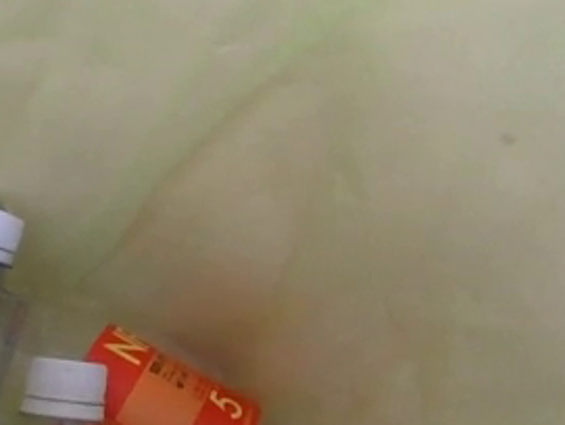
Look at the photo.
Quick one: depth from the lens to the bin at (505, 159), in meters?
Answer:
about 0.215 m
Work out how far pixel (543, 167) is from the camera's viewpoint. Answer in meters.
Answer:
about 0.206 m
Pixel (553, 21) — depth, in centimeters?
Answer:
about 19.0 cm
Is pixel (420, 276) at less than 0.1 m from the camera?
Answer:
no
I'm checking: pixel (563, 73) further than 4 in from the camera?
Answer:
yes
